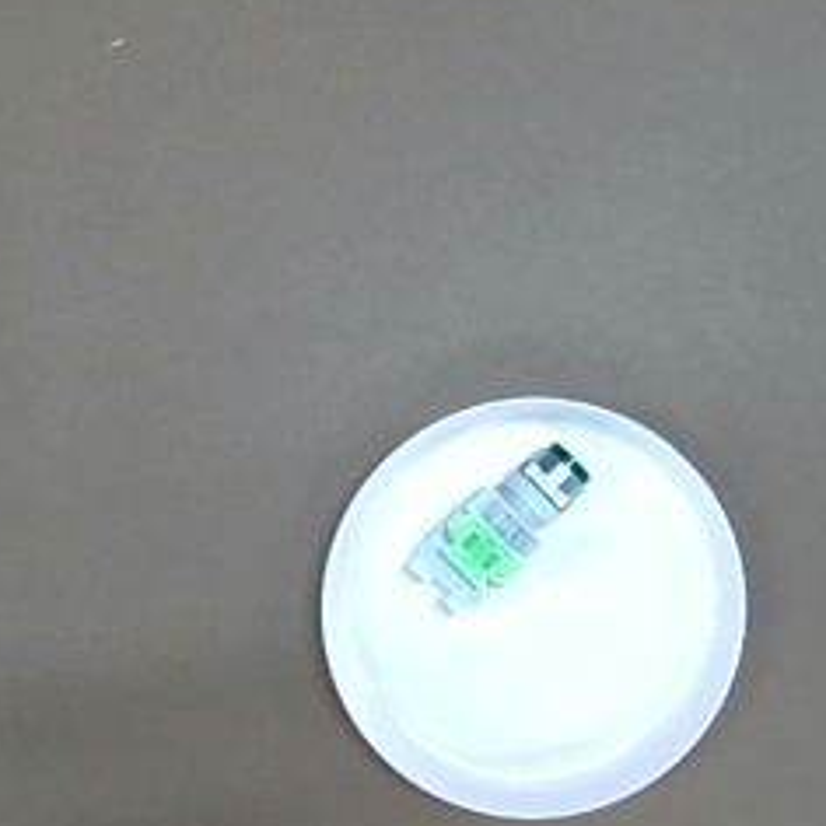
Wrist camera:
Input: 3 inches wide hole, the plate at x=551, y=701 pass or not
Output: no
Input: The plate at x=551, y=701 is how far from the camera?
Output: 60.5 centimeters
